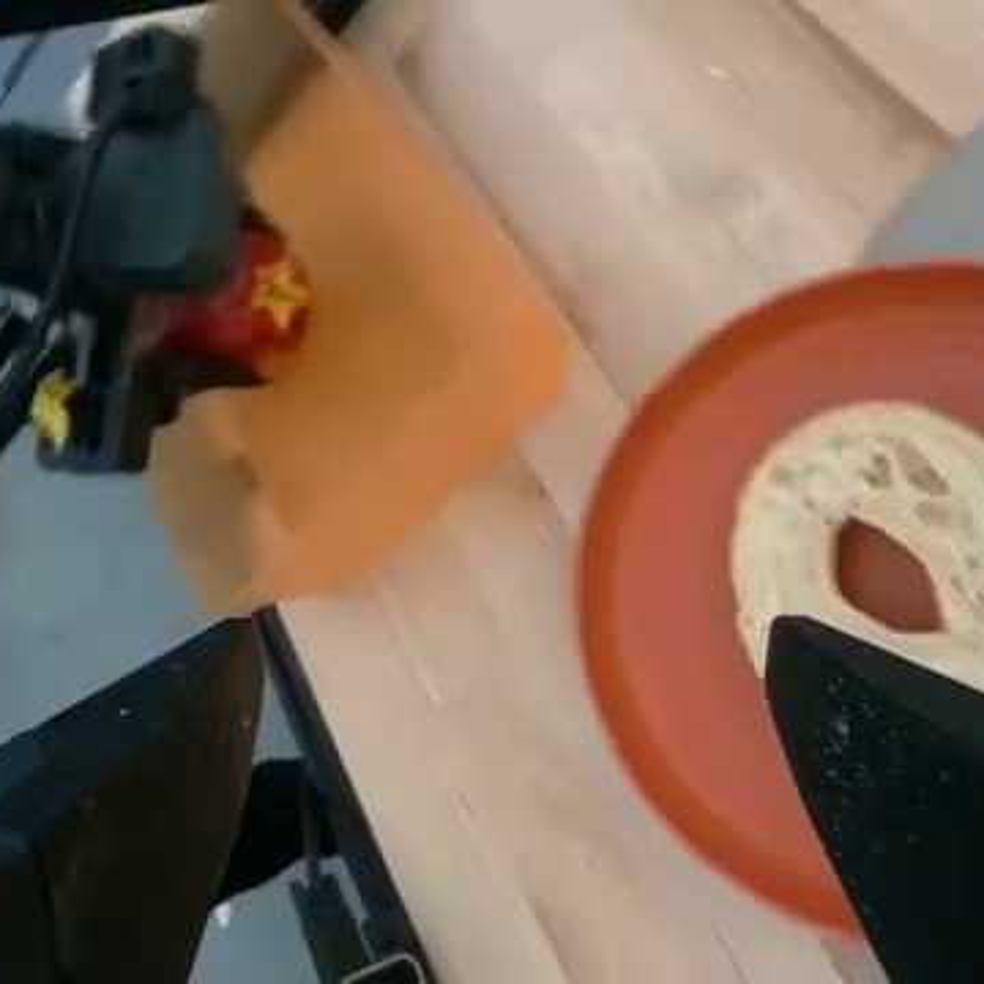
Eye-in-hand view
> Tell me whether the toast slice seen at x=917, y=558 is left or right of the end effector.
right
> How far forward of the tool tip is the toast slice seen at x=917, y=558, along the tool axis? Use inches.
5.7
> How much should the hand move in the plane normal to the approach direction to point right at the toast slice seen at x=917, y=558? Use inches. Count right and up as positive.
[5.1, -2.1]
